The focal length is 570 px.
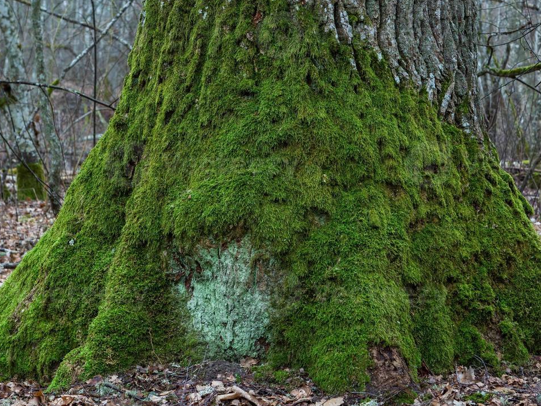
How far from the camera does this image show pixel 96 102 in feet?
16.1

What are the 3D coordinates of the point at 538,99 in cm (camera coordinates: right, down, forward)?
(579, -223, 1175)

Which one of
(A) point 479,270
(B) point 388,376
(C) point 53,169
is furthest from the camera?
(C) point 53,169

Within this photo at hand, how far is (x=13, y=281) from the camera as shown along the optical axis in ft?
12.2

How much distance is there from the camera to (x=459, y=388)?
2668mm

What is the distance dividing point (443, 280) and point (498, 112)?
8.87 meters

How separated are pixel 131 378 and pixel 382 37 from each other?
7.39ft

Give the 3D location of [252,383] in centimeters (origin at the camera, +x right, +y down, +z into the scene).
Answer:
(-8, 86, 276)

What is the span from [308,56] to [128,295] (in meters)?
1.60

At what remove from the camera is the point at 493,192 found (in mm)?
3270

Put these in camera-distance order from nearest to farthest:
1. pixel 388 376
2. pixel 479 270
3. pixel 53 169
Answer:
pixel 388 376, pixel 479 270, pixel 53 169

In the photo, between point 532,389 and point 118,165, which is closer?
point 532,389

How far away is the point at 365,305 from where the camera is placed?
2.69m

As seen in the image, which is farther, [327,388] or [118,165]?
[118,165]

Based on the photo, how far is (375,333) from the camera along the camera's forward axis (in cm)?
264

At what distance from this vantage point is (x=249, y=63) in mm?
3166

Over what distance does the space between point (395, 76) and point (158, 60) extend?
4.66 ft

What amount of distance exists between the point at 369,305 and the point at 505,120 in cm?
898

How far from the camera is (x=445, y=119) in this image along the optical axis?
3301mm

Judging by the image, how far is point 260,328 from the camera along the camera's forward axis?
288 centimetres

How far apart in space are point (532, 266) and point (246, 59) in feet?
6.55

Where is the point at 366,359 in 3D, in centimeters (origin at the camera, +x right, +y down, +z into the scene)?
(44, 72, 261)

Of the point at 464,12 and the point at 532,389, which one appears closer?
the point at 532,389
